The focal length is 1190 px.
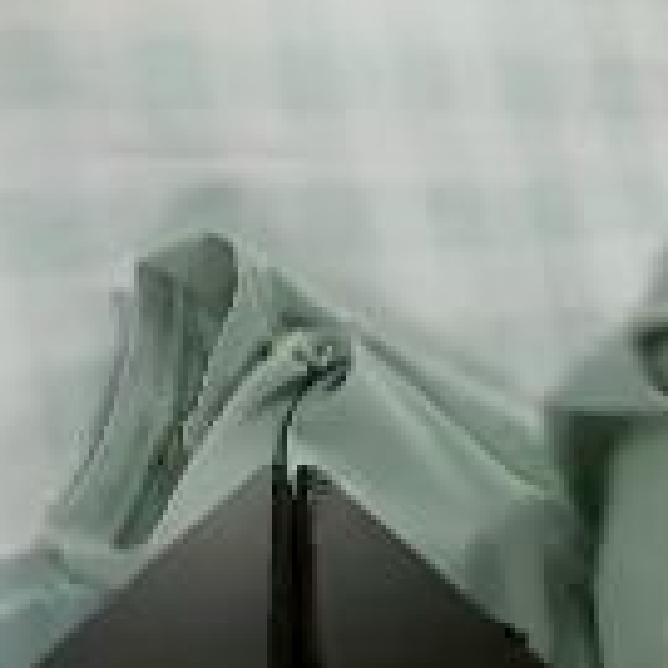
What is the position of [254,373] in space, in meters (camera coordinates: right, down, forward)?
(-0.036, 0.018, 0.545)

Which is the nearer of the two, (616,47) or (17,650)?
(17,650)

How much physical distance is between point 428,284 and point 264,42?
0.146 metres

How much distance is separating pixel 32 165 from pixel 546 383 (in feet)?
0.961

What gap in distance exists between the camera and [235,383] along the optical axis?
1.766ft

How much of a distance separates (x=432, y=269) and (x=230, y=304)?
0.121 m

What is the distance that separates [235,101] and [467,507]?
0.226 metres

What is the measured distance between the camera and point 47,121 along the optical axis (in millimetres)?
516

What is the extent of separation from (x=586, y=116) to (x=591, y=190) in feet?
0.149

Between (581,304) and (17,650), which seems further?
(581,304)

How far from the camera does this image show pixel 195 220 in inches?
21.46

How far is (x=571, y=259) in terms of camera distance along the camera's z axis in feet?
2.183

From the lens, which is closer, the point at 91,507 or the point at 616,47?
the point at 91,507

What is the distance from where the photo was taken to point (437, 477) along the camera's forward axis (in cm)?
57.7

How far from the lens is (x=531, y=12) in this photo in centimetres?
68.7

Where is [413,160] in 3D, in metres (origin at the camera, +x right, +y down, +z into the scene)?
(0.041, -0.090, 0.620)

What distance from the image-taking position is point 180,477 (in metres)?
0.516

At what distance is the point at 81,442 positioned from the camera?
1.624 ft

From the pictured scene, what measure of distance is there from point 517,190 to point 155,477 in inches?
10.55

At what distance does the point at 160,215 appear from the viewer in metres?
0.536

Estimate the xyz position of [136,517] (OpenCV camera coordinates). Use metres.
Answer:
(-0.083, 0.077, 0.501)
